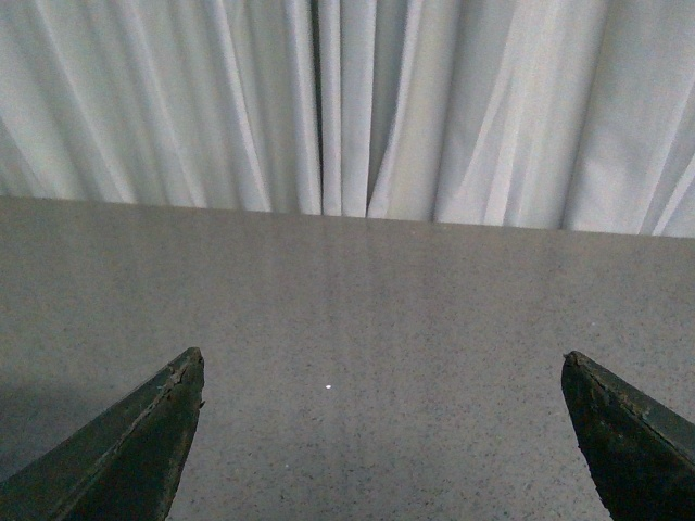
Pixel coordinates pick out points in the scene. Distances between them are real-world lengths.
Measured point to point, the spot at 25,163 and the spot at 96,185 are 11.9 centimeters apart.
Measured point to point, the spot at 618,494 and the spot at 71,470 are 9.4 centimeters apart.
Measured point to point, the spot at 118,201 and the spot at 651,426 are 83.5 centimeters apart.
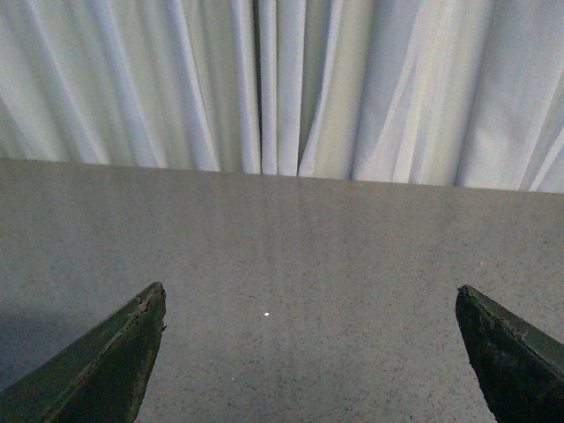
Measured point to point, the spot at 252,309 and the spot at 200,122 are 39.8 centimeters apart.
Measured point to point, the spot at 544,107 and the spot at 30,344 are 70.8 centimeters apart.
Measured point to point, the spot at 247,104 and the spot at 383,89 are 22.5 centimeters apart.
